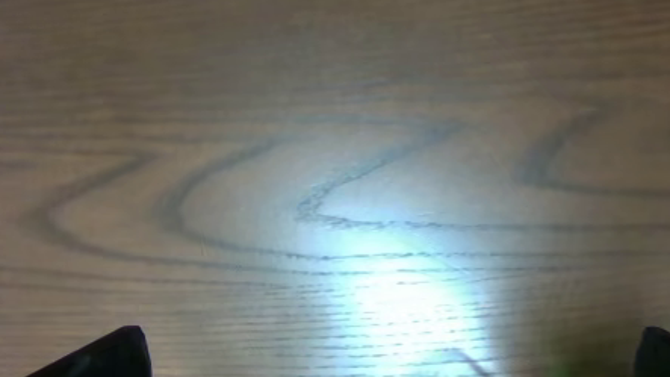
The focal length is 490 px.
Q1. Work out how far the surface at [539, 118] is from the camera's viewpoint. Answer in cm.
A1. about 27.4 centimetres

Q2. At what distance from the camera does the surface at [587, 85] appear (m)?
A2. about 0.264 metres

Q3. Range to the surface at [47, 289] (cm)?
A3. about 38.1 centimetres

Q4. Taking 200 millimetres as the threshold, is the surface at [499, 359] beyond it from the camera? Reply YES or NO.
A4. YES

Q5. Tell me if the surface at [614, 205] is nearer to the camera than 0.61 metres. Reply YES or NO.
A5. YES

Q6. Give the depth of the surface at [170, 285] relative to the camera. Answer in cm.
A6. about 35.8 centimetres

